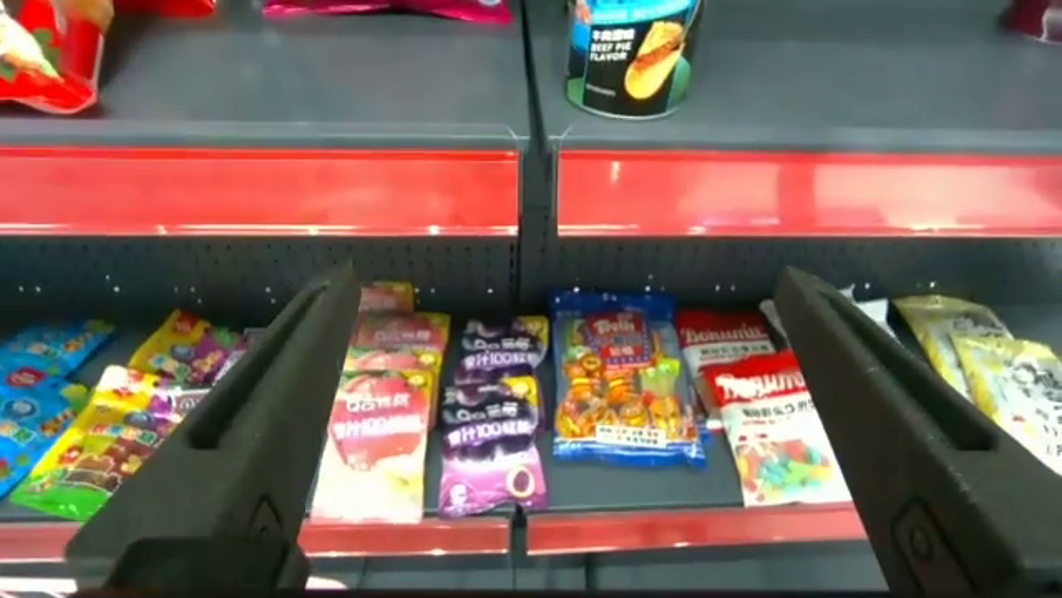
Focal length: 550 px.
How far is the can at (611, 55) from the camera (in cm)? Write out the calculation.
Actual size ~ 5.8 cm
Edge pixels: (569, 53), (689, 61)
Size in the image = sqrt((689 - 569)**2 + (61 - 53)**2) = 120 px
Distance = focal length * actual size / size in the image = 550 * 5.8 / 120 = 26.6 cm
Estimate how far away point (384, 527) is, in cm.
54.2
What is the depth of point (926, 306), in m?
0.76
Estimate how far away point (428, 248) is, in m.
0.69
